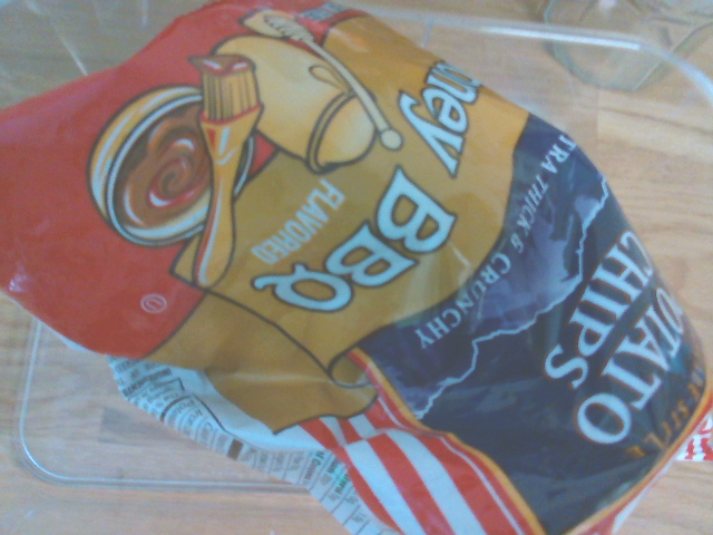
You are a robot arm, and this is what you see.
Less than 5 inches between the lens and the spot at pixel (x=29, y=505)? True or false?
False.

Less than 7 inches between the lens and the spot at pixel (x=437, y=38)? True or false?
False.

Less than 5.5 inches between the lens and the spot at pixel (x=514, y=26)? True or false?
False.

Less than 20 inches between the lens and the spot at pixel (x=72, y=501)? True or false?
True.

Less than 20 inches between the lens and the spot at pixel (x=657, y=232)? True or false?
True.

Less than 23 inches between the lens and the spot at pixel (x=523, y=98)? True or false?
True.

